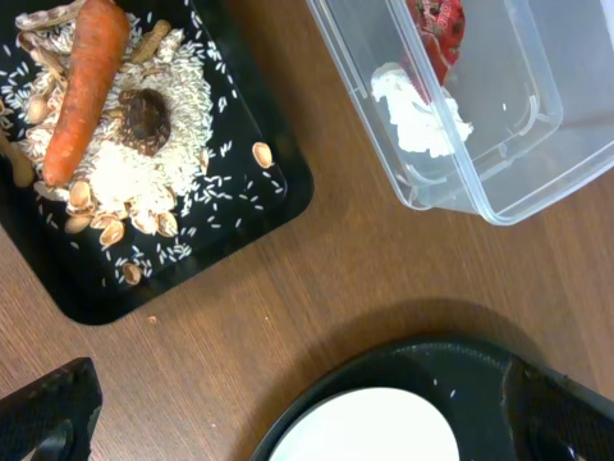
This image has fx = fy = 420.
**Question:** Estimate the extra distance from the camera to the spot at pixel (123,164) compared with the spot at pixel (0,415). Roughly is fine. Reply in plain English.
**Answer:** The spot at pixel (123,164) sits 22cm further back.

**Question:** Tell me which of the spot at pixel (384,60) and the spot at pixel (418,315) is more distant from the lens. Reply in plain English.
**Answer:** The spot at pixel (418,315) sits farther back.

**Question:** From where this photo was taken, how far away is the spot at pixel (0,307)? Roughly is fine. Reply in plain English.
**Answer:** It's 28cm away.

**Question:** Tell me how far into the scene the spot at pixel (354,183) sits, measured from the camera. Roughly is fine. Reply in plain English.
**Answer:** Its depth is about 35cm.

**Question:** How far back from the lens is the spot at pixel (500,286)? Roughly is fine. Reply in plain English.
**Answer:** About 40cm.

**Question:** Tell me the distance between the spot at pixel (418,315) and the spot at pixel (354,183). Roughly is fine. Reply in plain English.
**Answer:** I get 13cm.

